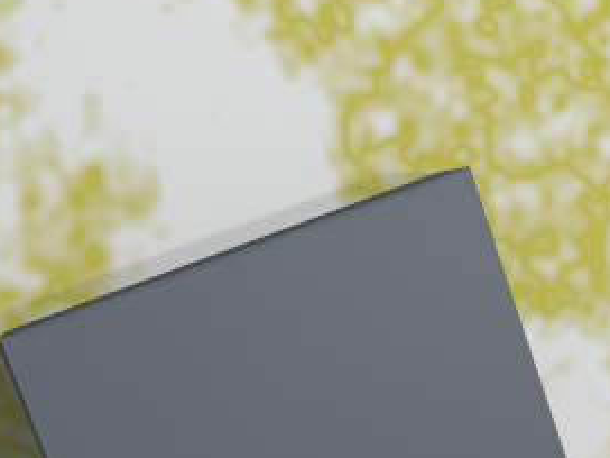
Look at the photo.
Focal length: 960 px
> How far would I have to move to get from the box seen at 294,418 to the point at 164,322 in a straight line, in cm?
3.3
> Distance of the point at 97,447 relative to the point at 485,407, in cm?
8.0
> From where the camera is, is the point at 108,328 the more distant one compared to the point at 404,39? (Y/N)
N.
> Find the distance between the point at 404,39 and the point at 375,382. I need it in cm.
7.9
> Estimate depth: the box seen at 294,418. I need it in cm.
19.4
> Range to the point at 97,447, in cm?
18.5
> What depth does the camera see the point at 485,407 at, in cm?
20.3
> Please compute the straight-line distance between the point at 299,353 and the point at 108,328. I need it in cm.
3.8
